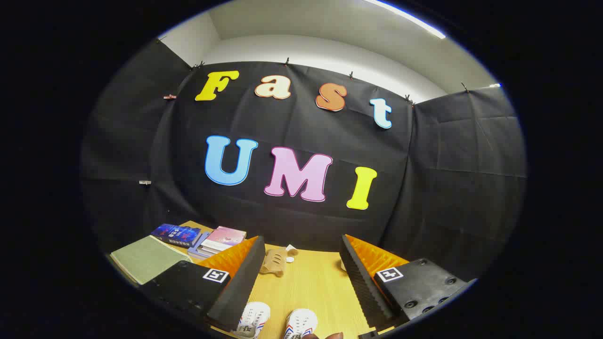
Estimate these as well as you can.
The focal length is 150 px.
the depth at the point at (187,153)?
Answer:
approximately 812 millimeters
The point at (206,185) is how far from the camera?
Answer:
approximately 832 millimeters
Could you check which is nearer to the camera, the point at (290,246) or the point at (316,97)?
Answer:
the point at (290,246)
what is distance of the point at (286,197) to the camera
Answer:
approximately 874 millimeters
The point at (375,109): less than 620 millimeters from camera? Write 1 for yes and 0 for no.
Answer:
0
